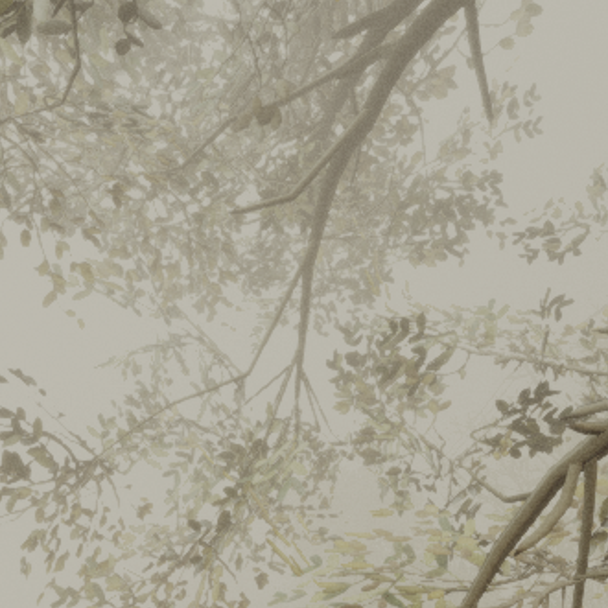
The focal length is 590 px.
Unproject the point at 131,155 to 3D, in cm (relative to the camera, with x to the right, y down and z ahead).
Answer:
(-184, -154, 671)

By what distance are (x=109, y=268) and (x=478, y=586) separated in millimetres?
4354

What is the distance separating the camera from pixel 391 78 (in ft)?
16.2

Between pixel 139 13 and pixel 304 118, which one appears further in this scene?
pixel 304 118

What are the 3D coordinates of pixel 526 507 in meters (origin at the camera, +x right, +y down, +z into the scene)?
(1.30, 1.20, 3.27)

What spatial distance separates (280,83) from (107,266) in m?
2.47

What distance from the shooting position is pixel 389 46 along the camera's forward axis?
15.8 feet

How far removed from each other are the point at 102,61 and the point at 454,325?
401 cm

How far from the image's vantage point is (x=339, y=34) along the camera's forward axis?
5.20 metres

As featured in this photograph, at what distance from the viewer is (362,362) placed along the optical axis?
680cm

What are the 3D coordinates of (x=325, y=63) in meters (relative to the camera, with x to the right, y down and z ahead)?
(0.25, -2.54, 6.81)

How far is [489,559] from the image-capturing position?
10.7 feet

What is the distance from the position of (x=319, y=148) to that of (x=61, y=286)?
3.63 metres

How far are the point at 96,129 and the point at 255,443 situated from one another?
298 cm

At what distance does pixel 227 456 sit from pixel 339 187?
3551mm

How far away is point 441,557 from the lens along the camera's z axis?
12.7 feet

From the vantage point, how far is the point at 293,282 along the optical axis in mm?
5557

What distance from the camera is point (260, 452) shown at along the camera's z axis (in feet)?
18.4

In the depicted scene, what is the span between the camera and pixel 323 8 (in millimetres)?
7293
